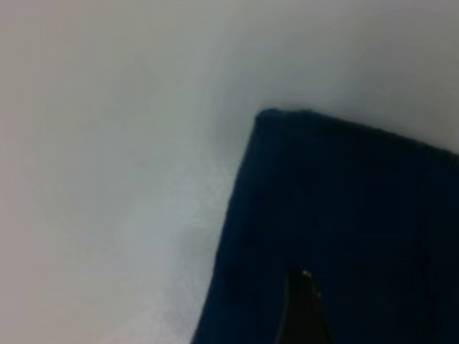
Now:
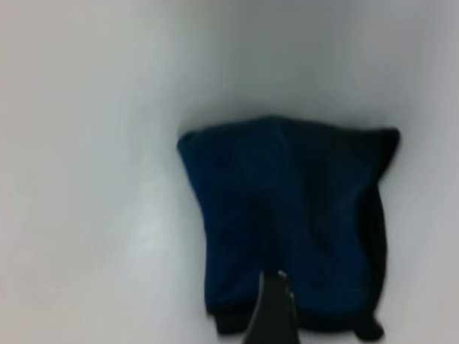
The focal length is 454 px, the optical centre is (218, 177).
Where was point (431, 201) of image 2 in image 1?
out of view
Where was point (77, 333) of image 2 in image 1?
out of view
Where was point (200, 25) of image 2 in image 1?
out of view
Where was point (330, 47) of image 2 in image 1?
out of view
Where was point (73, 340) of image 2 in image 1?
out of view
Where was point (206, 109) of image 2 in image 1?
[322, 92]
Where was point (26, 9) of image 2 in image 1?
out of view
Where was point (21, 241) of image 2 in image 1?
[48, 227]
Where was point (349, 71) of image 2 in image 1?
out of view
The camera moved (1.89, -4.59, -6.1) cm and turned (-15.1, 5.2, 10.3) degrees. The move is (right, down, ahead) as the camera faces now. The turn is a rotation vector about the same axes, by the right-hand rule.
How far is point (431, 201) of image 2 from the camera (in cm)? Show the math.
Same point in image 1: out of view, so can't triangulate
Depth by eye ≈ 25.1 cm
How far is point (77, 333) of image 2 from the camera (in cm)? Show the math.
Same point in image 1: out of view, so can't triangulate
Depth by eye ≈ 25.9 cm
